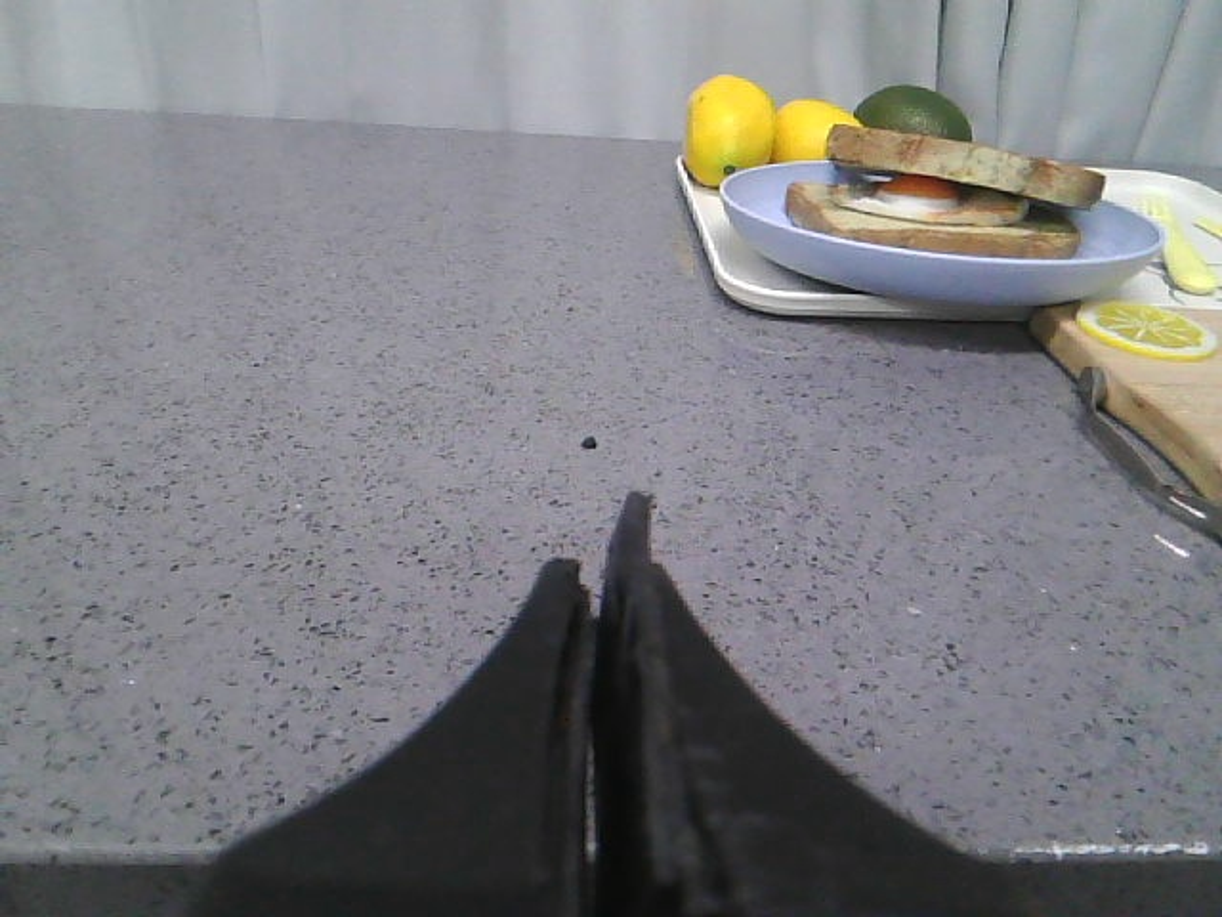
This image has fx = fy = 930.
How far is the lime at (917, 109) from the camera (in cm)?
61.1
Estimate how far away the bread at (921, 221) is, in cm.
49.3
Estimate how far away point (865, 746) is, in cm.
23.0
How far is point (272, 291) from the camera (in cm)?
45.0
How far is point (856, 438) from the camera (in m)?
0.36
